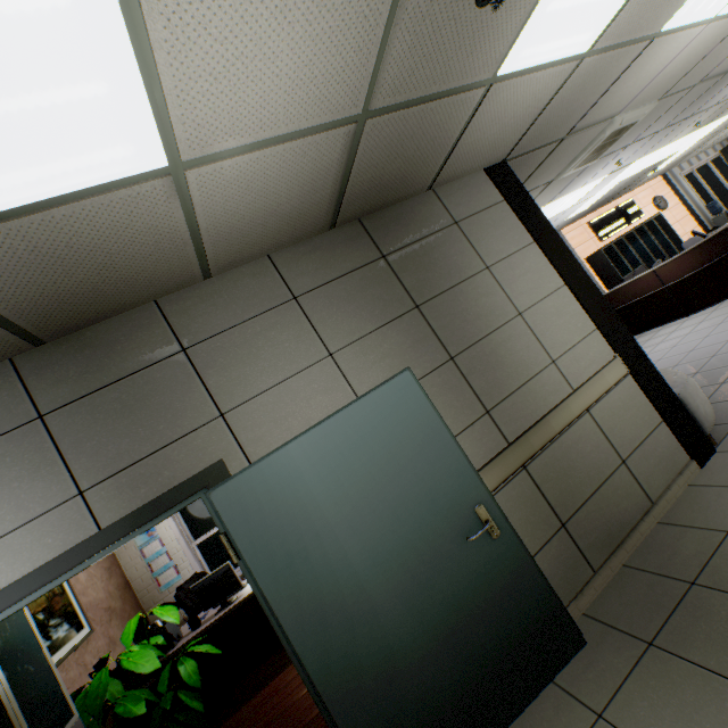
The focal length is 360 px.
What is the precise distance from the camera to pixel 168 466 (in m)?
2.13

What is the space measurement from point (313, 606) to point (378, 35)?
9.22 feet

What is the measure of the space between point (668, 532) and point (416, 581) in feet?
6.67

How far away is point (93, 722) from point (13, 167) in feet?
14.1

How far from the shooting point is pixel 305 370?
250 cm

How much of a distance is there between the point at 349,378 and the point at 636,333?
882cm

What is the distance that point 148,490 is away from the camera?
2.07 meters

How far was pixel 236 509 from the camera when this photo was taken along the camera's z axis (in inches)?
81.4

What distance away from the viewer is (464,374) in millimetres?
2812

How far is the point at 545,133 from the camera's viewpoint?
354cm

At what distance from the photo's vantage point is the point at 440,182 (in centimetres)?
319

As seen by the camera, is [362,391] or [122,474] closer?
[122,474]

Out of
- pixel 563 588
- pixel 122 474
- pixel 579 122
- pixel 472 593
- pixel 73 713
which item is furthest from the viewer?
pixel 579 122

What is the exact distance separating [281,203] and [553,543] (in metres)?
2.96

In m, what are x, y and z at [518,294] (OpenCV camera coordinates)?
(1.34, -0.61, 3.17)

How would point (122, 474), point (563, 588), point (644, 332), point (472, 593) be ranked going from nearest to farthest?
1. point (122, 474)
2. point (472, 593)
3. point (563, 588)
4. point (644, 332)

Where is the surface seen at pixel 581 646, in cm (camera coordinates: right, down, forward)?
(134, 174, 225)

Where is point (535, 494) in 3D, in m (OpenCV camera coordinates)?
(1.26, 0.96, 2.69)

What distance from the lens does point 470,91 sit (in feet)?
7.42

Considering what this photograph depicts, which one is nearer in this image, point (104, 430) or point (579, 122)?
point (104, 430)

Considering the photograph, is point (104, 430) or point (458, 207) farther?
point (458, 207)

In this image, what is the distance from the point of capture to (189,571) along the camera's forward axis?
6168 mm

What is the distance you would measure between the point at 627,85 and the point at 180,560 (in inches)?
345
